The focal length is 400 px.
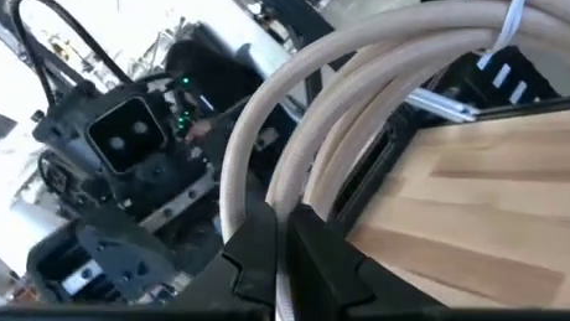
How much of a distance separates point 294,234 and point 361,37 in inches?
2.06

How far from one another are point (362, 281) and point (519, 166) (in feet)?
1.500

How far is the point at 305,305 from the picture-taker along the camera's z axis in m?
0.079

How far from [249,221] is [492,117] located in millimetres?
548

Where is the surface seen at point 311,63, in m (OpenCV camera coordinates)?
(0.007, -0.025, 0.104)

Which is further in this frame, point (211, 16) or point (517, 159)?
point (211, 16)

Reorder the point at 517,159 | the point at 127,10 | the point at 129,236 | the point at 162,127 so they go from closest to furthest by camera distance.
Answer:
1. the point at 129,236
2. the point at 162,127
3. the point at 517,159
4. the point at 127,10

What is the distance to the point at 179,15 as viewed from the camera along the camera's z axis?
141.98 inches

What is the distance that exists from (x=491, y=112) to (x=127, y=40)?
361.0cm

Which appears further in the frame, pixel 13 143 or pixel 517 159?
pixel 13 143

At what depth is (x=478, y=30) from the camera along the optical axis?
0.343 ft

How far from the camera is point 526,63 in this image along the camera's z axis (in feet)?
2.478

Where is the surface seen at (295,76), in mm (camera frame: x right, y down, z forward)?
(2, -22, 104)

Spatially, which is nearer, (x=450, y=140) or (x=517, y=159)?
(x=517, y=159)

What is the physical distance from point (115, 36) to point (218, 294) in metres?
3.984

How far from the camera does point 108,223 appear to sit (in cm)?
22.1

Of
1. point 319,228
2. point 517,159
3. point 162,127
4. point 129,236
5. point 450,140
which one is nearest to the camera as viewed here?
point 319,228

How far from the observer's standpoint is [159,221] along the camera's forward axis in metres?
0.259

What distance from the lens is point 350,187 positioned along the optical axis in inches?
27.45

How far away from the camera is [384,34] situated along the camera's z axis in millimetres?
103

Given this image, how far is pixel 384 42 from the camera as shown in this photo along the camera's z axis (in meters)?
0.107

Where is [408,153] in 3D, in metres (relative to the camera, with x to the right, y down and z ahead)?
(0.197, -0.012, 0.670)

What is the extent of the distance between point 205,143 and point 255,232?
0.184 metres
